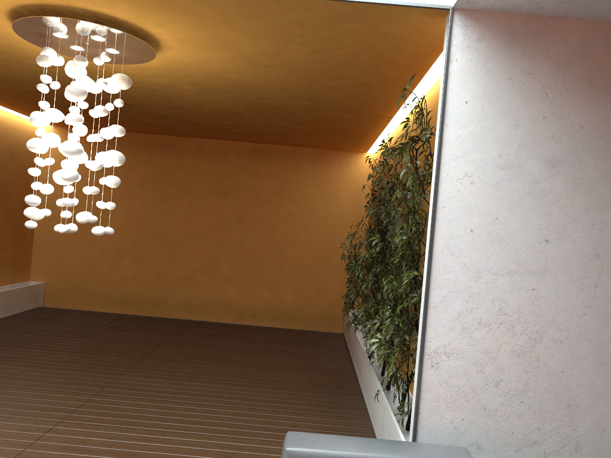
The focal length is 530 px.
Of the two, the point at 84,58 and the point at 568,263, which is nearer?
the point at 568,263

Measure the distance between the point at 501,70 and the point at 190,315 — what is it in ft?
22.6

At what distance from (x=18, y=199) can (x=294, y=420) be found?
6.07 meters

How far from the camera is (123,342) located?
678 centimetres

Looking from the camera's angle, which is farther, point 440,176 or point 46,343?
point 46,343

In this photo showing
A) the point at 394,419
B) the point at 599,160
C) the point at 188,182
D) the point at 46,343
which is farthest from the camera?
the point at 188,182

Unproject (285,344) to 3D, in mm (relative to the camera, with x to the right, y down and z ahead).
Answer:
(-281, 1633, 7447)

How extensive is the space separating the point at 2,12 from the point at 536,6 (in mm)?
3492

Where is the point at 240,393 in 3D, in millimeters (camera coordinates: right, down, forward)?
(-634, 1609, 5180)

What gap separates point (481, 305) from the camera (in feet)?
9.88

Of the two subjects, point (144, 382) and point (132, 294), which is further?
point (132, 294)

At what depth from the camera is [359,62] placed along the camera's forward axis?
411 centimetres

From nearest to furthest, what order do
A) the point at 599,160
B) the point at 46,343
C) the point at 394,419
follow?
the point at 599,160
the point at 394,419
the point at 46,343

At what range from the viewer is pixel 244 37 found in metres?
3.79

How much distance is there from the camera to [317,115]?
244 inches

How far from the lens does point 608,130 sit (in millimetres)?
3003

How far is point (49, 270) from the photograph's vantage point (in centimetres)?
877

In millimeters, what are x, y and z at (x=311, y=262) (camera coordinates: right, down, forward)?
(103, 556, 8732)

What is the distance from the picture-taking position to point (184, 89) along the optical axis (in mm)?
5464

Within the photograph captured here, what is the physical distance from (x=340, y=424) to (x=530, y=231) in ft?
8.20

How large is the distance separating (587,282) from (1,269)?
7.89m

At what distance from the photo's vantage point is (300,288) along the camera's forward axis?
8733 mm

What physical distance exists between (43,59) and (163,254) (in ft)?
17.4
